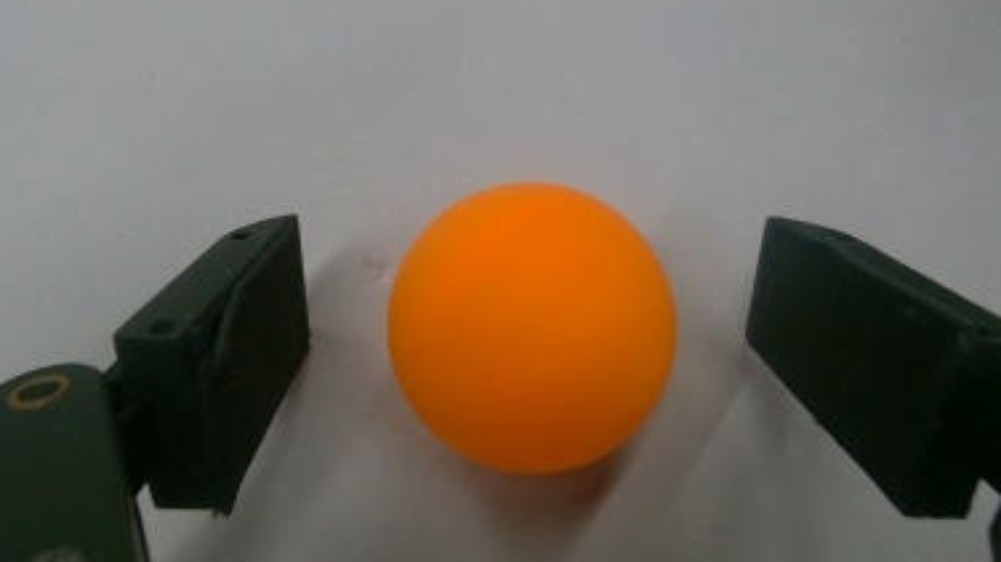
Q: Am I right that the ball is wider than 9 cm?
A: no
